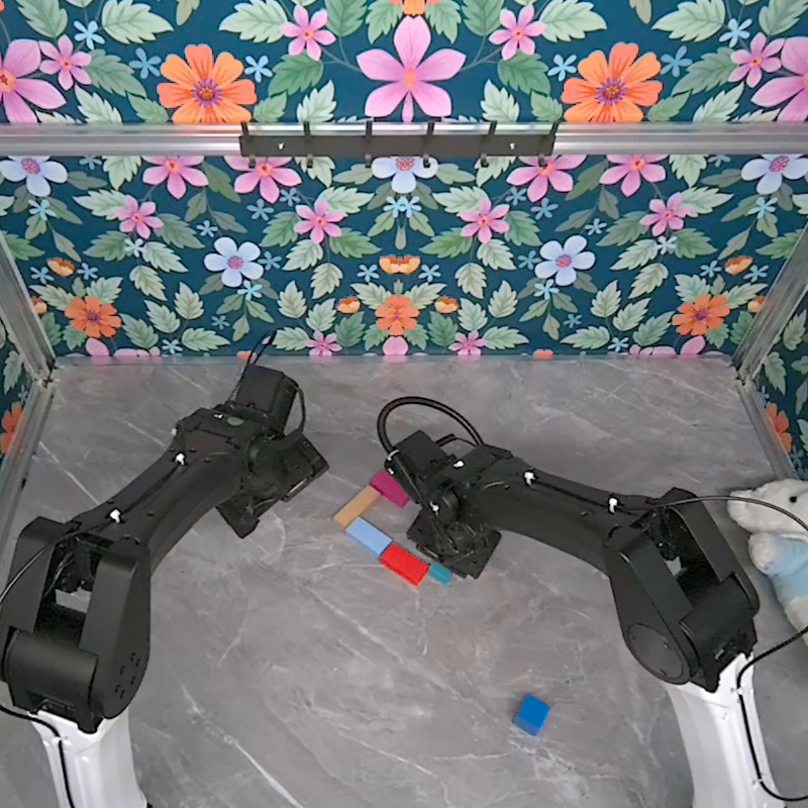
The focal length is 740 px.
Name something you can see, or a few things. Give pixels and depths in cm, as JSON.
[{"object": "magenta rectangular block", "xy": [384, 482], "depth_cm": 106.2}, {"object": "natural wood block", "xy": [369, 498], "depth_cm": 104.8}, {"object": "black hook rail", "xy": [430, 143], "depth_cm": 93.9}, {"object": "blue square block", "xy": [531, 716], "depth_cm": 85.9}]
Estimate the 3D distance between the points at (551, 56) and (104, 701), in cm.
83.7
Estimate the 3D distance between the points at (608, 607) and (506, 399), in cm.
62.0
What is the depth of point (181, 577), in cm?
98.3
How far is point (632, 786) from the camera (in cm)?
82.0
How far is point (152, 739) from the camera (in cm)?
85.3
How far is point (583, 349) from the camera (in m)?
1.254
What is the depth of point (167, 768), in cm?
83.5
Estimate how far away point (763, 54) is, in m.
0.878
